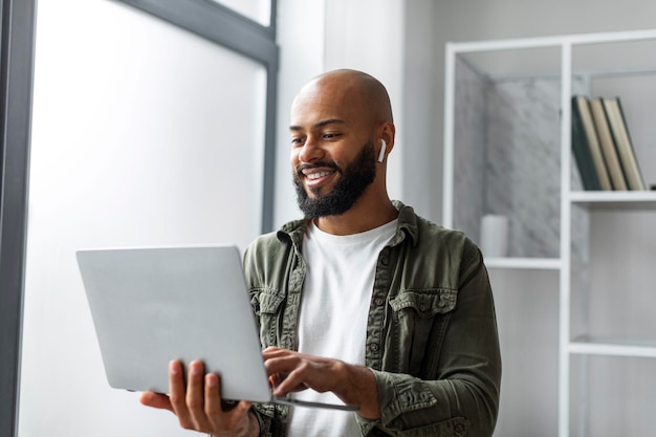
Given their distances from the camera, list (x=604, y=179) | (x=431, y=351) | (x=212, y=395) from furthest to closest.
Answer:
(x=604, y=179)
(x=431, y=351)
(x=212, y=395)

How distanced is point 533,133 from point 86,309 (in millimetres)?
1677

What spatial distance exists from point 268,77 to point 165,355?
1622 mm

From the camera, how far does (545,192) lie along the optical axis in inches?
114

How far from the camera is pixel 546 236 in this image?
2902 millimetres

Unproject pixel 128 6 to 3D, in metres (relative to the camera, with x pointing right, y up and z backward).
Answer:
(-0.47, 0.50, -2.01)

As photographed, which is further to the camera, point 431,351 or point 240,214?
point 240,214

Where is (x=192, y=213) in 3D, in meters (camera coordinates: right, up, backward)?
(-0.36, 0.01, -2.26)

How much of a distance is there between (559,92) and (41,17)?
5.82 feet

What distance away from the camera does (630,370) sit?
2793 mm

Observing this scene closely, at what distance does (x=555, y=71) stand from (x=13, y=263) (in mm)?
1999

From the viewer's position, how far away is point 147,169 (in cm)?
209

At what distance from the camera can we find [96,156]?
1.90 metres

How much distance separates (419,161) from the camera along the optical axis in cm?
295

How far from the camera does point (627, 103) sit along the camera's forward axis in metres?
2.84

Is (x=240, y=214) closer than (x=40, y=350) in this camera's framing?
No

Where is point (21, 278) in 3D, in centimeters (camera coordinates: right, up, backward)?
(-58, -11, -163)

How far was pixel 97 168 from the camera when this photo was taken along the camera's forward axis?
6.24 feet

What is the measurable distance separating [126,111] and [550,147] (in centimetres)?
149

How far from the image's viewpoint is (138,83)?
6.77 feet

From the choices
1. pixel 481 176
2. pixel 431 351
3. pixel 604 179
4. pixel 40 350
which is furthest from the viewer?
pixel 481 176

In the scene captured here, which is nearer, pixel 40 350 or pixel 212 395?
pixel 212 395

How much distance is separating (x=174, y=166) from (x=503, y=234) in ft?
3.54
